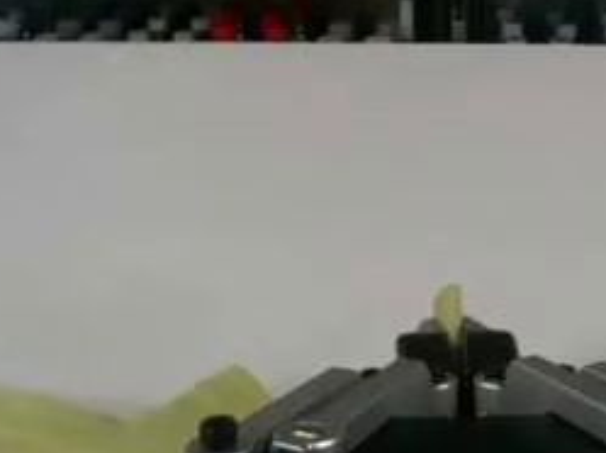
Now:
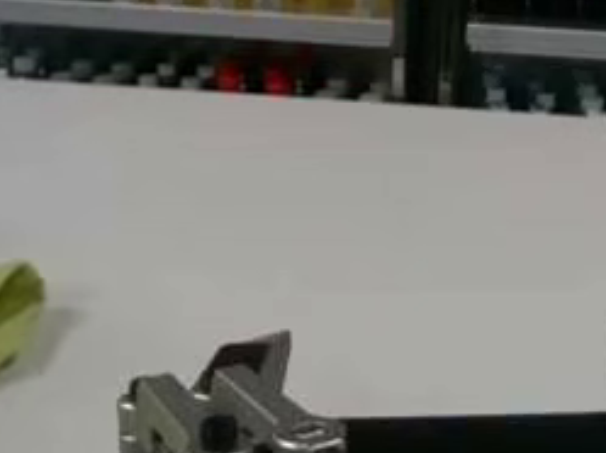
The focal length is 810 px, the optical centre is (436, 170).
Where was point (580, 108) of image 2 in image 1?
[605, 37]
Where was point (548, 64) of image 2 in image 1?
out of view
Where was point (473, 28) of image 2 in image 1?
out of view
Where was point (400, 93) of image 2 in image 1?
[409, 34]
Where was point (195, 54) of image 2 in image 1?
[188, 5]
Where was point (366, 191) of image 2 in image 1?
[383, 150]
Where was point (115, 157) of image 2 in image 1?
[88, 127]
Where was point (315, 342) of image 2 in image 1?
[334, 347]
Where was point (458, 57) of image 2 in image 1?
out of view
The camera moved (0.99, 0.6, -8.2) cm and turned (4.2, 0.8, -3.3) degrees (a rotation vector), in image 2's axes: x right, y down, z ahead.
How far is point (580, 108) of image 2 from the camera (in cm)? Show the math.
Same point in image 1: (605, 37)
Lens distortion: small
Corrected for the turn = (605, 37) rotated by (-4.2, -0.8, 3.3) degrees = (597, 107)
Parallax in x = 597 - 580 = 17 px
Pixels from centre = 597 - 436 = 161 px
Depth = (focal length * move right - pixels from centre * move ahead) / parallax = (810 * 0.99 - 161 * (-8.2)) / 17 = (801.9 - (-1320.2)) / 17 = 2122.1 / 17 = 124.8 cm
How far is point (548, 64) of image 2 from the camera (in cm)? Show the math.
Same point in image 1: out of view, so can't triangulate
Depth: about 134.4 cm
